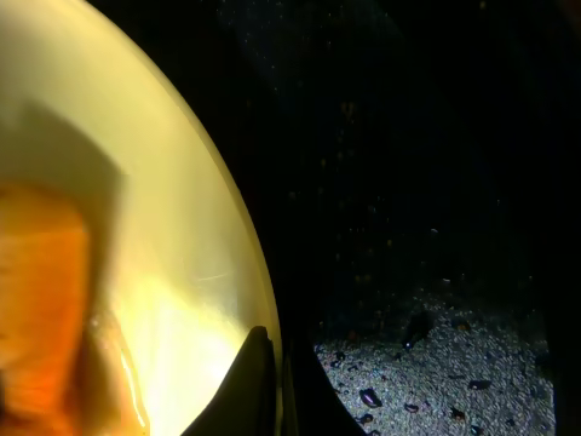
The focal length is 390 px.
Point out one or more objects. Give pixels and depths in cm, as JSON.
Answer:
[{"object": "yellow plate", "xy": [70, 109], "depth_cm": 10.2}, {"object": "sponge", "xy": [10, 302], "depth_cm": 9.1}]

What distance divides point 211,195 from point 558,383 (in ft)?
0.304

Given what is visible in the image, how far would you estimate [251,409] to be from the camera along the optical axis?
61mm

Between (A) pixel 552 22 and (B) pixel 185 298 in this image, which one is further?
(B) pixel 185 298

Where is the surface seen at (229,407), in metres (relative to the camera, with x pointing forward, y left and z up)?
(0.061, 0.010, -0.030)

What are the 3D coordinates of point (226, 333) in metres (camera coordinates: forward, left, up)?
(0.104, 0.017, -0.031)

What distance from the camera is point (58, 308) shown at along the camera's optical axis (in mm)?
101

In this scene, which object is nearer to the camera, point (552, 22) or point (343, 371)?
point (552, 22)

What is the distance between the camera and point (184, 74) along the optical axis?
0.095 m

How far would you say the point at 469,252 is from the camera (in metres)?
0.091

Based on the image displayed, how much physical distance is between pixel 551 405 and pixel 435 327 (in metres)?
0.031

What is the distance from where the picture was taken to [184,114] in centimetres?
9.6

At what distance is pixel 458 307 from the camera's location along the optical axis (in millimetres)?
94

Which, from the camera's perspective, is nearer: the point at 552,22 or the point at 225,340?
the point at 552,22

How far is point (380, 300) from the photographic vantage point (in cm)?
9.7

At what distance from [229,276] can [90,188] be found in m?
0.047

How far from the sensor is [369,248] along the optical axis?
0.095 meters
